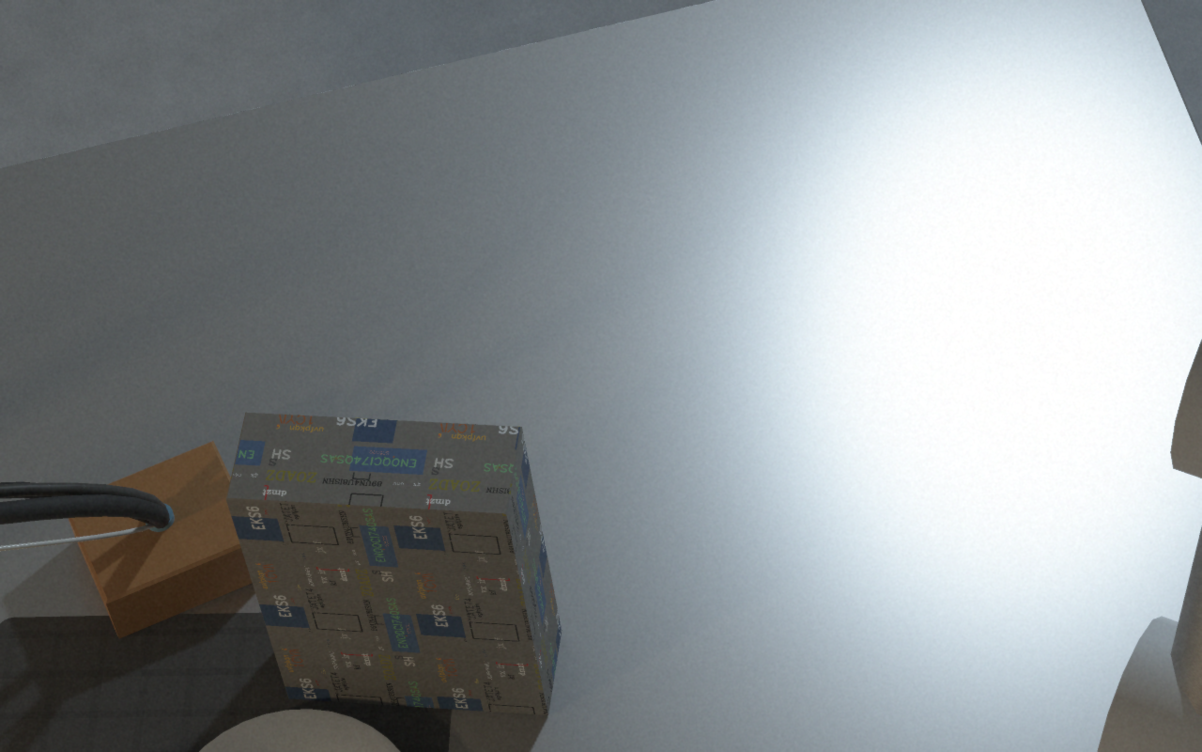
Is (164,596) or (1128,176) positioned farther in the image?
(1128,176)

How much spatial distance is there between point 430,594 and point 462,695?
0.12 metres

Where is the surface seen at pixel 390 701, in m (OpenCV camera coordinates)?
(-0.131, 0.202, 2.350)

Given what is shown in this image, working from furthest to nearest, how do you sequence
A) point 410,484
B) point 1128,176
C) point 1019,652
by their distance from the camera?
point 1128,176 → point 1019,652 → point 410,484

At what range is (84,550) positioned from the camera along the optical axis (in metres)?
2.39

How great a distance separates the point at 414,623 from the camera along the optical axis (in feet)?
7.45

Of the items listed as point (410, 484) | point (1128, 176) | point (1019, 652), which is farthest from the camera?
point (1128, 176)

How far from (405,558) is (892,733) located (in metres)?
0.33

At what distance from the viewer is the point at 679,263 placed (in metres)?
2.53

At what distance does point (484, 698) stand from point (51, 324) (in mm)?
439

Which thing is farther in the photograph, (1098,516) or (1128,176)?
(1128,176)

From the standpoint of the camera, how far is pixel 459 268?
255.0cm

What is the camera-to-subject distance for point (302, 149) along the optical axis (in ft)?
8.61

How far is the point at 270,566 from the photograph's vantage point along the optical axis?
2.24m

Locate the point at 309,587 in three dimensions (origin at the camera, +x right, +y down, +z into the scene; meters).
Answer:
(-0.173, 0.125, 2.250)

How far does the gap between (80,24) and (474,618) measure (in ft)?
5.60

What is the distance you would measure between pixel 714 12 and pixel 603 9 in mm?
1117

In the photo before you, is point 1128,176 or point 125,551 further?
point 1128,176

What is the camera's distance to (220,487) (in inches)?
94.80

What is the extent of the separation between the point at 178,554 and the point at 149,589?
1.14 inches

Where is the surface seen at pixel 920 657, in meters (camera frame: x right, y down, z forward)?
(0.197, 0.174, 2.339)

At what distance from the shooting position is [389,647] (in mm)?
2296

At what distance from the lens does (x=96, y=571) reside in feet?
7.81
